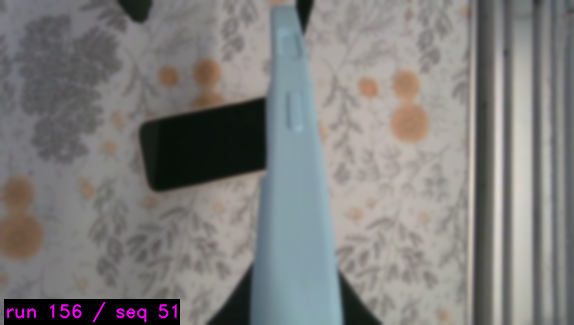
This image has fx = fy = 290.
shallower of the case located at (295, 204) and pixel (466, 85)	The case located at (295, 204).
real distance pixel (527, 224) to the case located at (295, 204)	332 mm.
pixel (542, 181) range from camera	292 mm.
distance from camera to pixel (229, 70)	297 mm.
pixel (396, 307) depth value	284 mm.
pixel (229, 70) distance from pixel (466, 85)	244 mm.
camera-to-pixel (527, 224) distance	290 mm.
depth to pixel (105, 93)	293 mm.
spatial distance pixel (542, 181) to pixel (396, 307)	193 mm.
